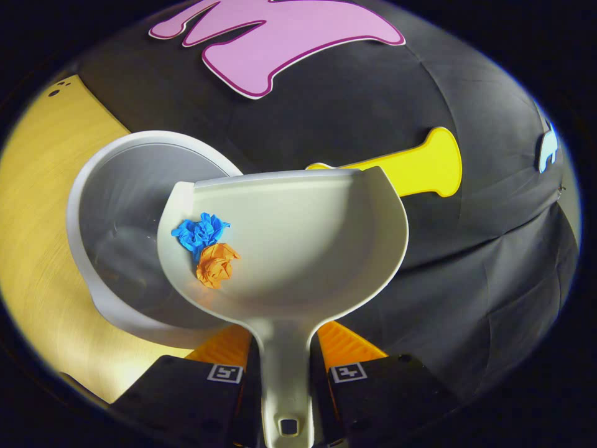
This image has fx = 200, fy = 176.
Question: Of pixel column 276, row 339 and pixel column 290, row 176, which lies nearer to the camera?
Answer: Pixel column 276, row 339.

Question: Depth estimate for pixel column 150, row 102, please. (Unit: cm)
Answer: 24.8 centimetres.

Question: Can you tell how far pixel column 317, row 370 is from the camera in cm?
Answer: 7.1 centimetres.

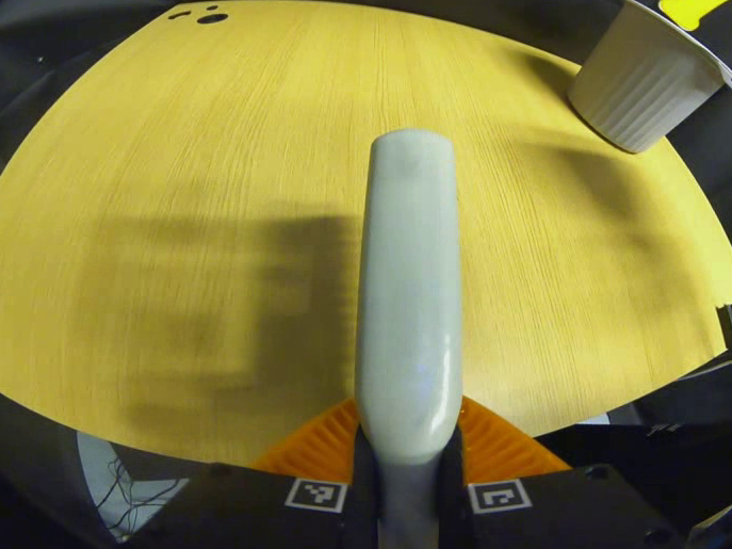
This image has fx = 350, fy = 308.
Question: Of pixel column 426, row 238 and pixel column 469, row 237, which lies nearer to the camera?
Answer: Pixel column 426, row 238.

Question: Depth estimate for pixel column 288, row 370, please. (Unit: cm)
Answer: 19.1 centimetres.

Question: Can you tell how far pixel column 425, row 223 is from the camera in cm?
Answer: 11.9 centimetres.

